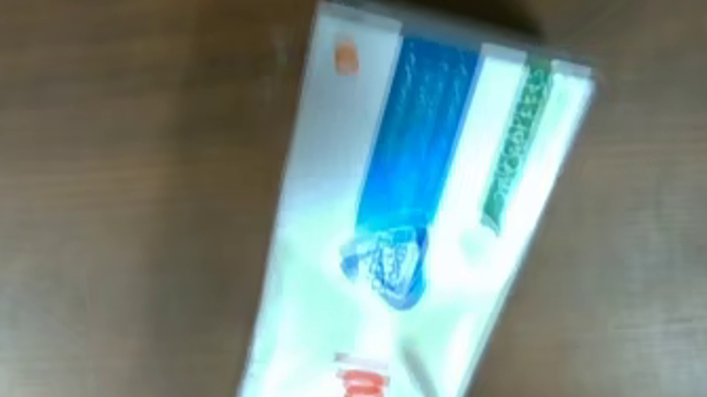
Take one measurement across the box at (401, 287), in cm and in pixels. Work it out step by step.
Physical size ~ 4.9 cm
Endpoints: (269, 259), (498, 308)
Apparent size = sqrt((498 - 269)**2 + (308 - 259)**2) = 234 px
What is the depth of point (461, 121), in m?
0.12
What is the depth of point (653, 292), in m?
0.17
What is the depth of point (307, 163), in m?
0.12
